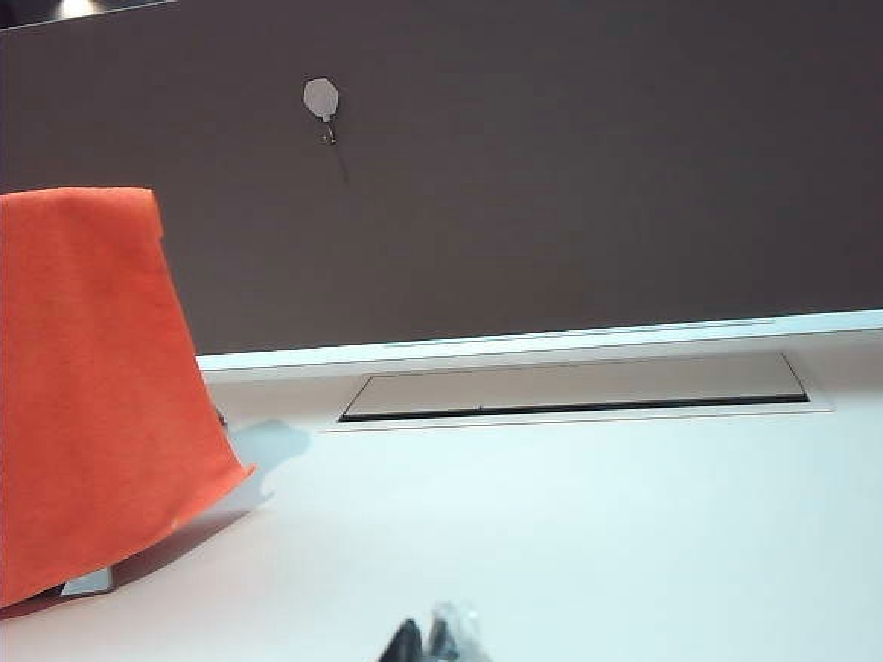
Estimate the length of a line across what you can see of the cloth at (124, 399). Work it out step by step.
Real size ≈ 21.6 cm
Opposite edges: (124, 189), (124, 556)
Size in pixels = 556 - 189 = 367 px
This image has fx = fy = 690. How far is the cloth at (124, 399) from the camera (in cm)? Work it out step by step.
Depth = focal length · real size / size in pixels = 690 · 21.6 / 367 = 40.6 cm
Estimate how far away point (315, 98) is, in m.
0.594
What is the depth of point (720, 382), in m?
0.555
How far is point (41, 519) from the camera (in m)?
0.398
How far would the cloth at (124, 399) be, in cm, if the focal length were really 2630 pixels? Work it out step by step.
Depth = focal length · real size / size in pixels = 2630 · 21.6 / 367 = 154.8 cm
